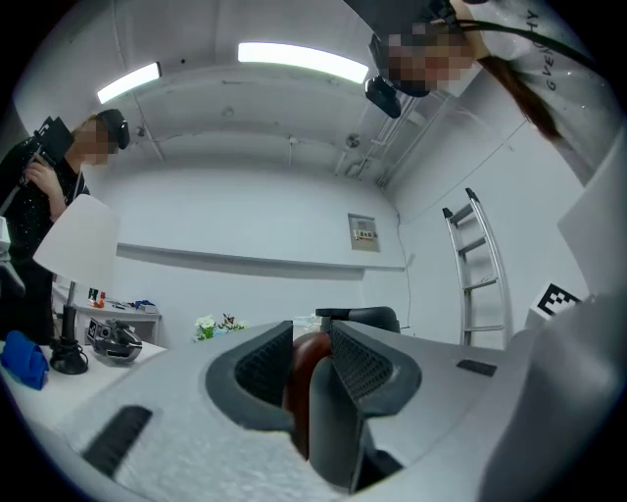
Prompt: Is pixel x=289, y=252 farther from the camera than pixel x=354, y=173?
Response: no

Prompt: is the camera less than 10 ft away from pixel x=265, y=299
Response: yes

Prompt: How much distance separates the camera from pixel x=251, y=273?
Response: 5.2 ft

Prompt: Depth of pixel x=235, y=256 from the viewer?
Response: 4.9 ft

